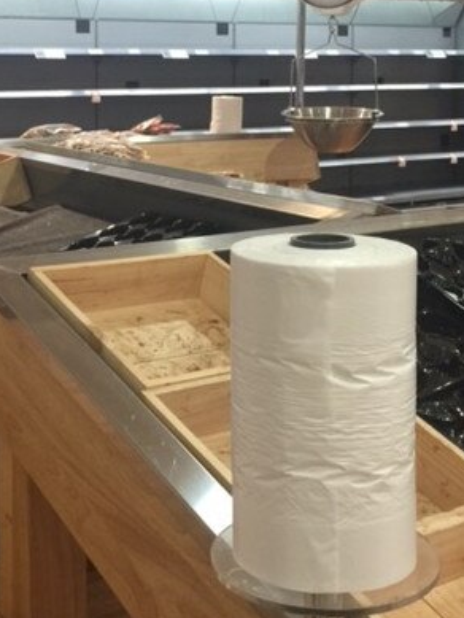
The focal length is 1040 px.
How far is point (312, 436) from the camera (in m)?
0.63
